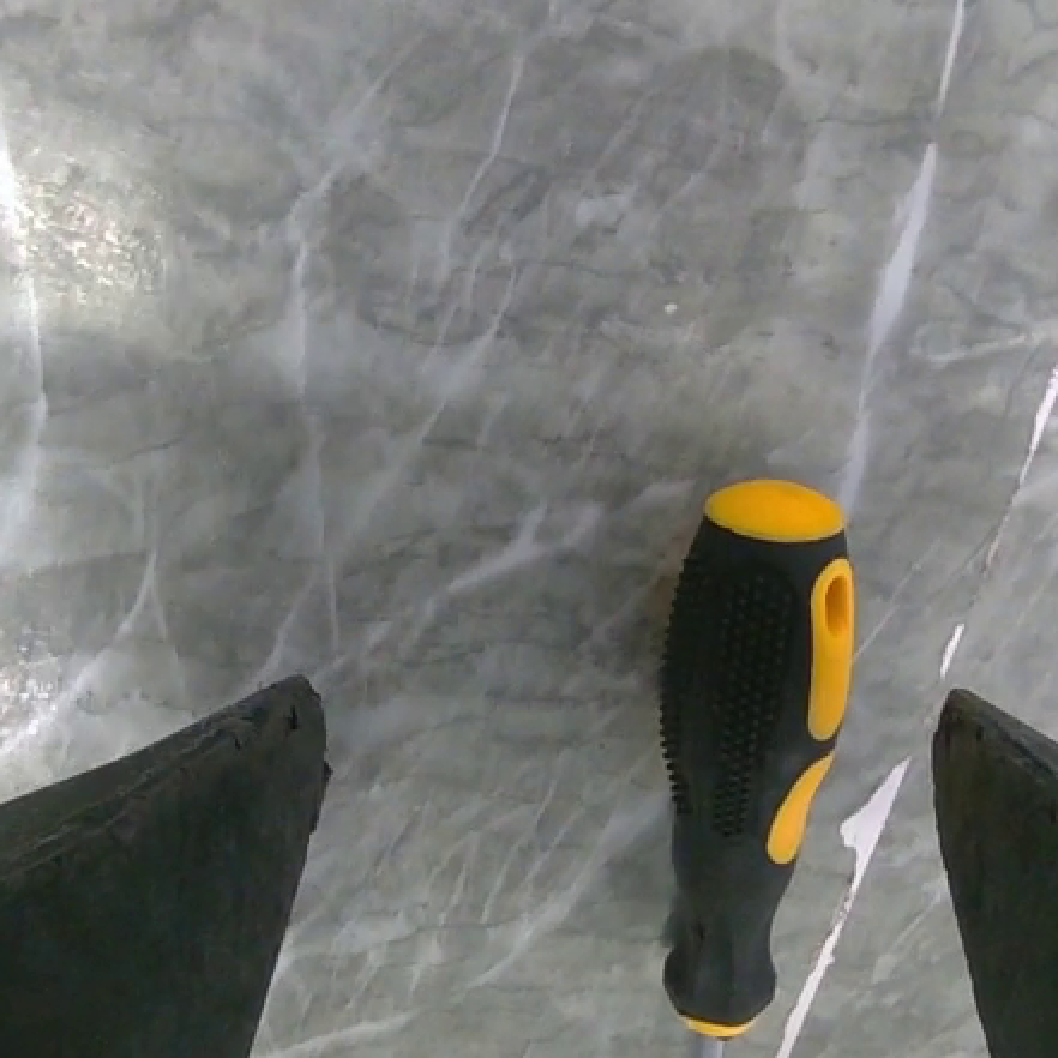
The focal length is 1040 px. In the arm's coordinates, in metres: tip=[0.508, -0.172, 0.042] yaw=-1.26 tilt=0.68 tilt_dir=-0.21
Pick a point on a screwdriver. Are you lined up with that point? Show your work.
Screwdriver: pixel (759, 634)
Going straight down, the gripper lands at: (575, 644)
Gap right in the image: about 0.020 m
Gap up in the image: about 0.009 m
Image right, in the arm's axes = (cos(yaw), sin(yaw)) = (cos(-1.26), sin(-1.26)) = (0.306, -0.952)
Image up, in the arm's axes = (-sin(yaw), cos(yaw)) = (0.952, 0.306)
Move = gap right * image right + gap up * image up = 0.020 * (0.306, -0.952) + 0.009 * (0.952, 0.306) = (0.015, -0.016) m
Target = tip + move = (0.508, -0.172) + (0.015, -0.016) = (0.523, -0.188) m
Distance to move = sqrt(0.015^2 + (-0.016)^2) = 0.022 m
Lined up (within 0.02 m)? 0.022 >= 0.02, so no
